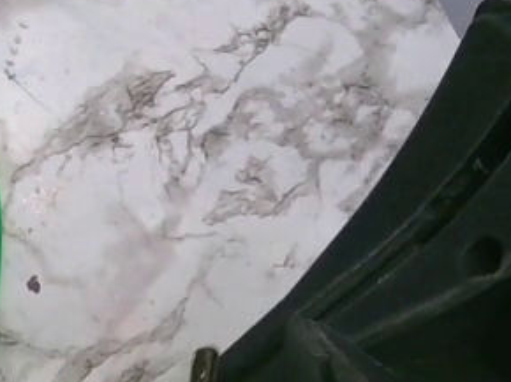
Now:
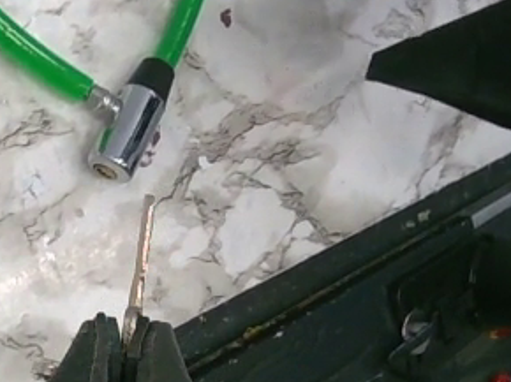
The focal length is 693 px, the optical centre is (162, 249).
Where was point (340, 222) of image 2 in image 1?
out of view
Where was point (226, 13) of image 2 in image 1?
[32, 280]
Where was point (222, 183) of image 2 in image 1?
out of view
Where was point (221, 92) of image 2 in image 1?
[46, 354]
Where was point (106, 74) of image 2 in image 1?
out of view
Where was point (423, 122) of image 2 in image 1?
[290, 280]
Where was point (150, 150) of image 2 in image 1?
out of view
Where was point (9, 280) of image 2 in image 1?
out of view
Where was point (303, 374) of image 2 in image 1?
out of view
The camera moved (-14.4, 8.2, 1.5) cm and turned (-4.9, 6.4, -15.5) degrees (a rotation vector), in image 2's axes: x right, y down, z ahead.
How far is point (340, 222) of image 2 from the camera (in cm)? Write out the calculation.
In image 1: out of view, so can't triangulate
Estimated depth ≈ 41.5 cm
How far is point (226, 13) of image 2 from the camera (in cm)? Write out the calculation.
In image 1: (32, 280)
Lens distortion: small
Without the rotation = (32, 280) rotated by (4.9, -6.4, 15.5) degrees = (-45, 174)
Parallax in x = -45 − 226 = -271 px
Pixels from centre = -45 − 162 = -207 px
Depth = (focal length × move right − pixels from centre × move ahead) / parallax = (693 × (-14.4) − (-207) × 1.5) / (-271) = (-9979.2 − (-310.5)) / (-271) = -9668.7 / (-271) = 35.7 cm
